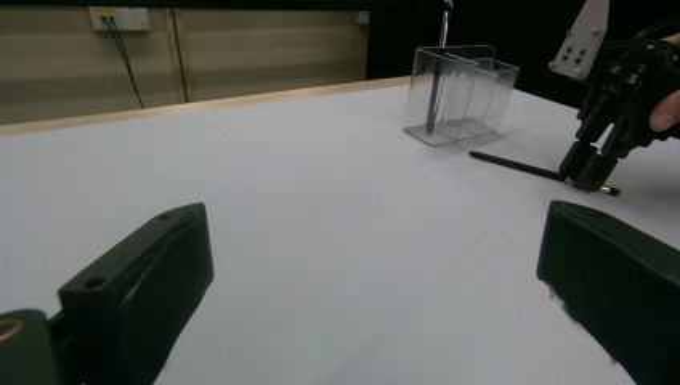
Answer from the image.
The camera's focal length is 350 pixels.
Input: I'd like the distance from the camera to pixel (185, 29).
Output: 1332 mm
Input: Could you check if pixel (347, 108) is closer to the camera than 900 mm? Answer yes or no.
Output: yes
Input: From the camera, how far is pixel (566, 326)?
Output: 212 mm
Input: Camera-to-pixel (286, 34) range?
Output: 1574 mm
